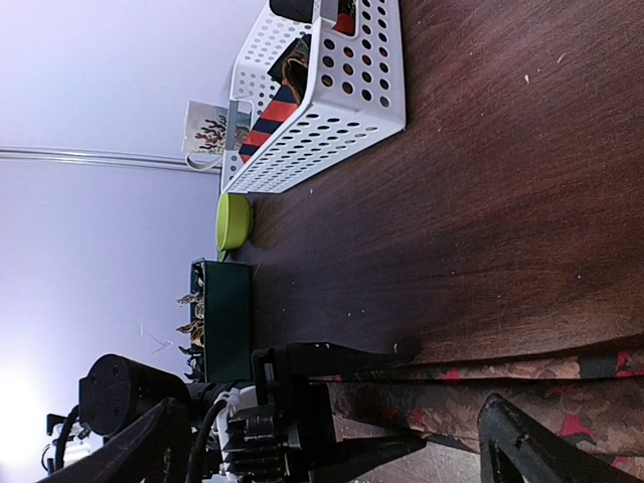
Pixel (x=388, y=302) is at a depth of 9.8 inches.
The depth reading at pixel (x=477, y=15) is 6.9 inches.
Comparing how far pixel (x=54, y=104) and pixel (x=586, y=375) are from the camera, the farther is pixel (x=54, y=104).
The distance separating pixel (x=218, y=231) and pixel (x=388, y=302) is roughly 18.1 inches.
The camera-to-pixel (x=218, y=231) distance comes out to 24.7 inches.
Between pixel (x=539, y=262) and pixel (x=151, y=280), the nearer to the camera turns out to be pixel (x=539, y=262).
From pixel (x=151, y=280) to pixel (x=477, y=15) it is 36.2 inches.
